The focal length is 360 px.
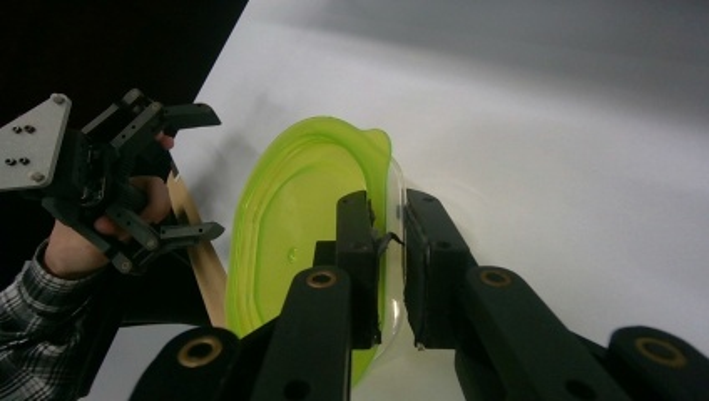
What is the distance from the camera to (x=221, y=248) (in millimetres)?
307

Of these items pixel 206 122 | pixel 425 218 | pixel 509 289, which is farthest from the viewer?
pixel 206 122

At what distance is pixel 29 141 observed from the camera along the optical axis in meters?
0.228

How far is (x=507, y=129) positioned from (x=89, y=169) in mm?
285

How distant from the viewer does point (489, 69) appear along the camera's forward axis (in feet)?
0.591

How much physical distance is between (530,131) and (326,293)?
12.9cm

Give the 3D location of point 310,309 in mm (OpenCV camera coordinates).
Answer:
(-8, 19, 64)

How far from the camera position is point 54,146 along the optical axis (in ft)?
0.761

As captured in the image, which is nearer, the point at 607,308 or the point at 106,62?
the point at 607,308

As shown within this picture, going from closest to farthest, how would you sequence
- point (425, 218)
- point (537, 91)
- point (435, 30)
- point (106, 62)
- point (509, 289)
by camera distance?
point (509, 289)
point (425, 218)
point (537, 91)
point (435, 30)
point (106, 62)

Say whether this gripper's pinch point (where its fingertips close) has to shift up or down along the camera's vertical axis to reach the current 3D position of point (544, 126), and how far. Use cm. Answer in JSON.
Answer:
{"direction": "up", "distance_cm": 3.8}

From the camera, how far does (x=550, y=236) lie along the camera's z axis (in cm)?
13.9

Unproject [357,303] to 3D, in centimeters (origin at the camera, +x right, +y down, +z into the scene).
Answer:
(0.1, 2.3, 7.9)

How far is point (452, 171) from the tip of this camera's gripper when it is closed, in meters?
0.078

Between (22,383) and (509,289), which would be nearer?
(509,289)

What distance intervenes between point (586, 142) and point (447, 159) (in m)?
0.060

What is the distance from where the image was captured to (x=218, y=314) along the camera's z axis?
279 mm

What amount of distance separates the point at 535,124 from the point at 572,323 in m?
0.081

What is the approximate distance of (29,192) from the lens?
230mm

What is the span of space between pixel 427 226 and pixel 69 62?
1.182 meters

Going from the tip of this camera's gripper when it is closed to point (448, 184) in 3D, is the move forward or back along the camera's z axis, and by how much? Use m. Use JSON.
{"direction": "forward", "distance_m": 0.064}

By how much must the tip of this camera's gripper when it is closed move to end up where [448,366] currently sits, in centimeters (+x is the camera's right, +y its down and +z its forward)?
(2.9, 5.9, 3.0)

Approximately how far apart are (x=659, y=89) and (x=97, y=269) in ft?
1.361

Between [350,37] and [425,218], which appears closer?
[425,218]

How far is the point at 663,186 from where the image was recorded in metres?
0.120

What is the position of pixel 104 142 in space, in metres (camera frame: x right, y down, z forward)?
(-0.194, -0.045, 0.282)

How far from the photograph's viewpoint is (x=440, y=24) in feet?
0.695
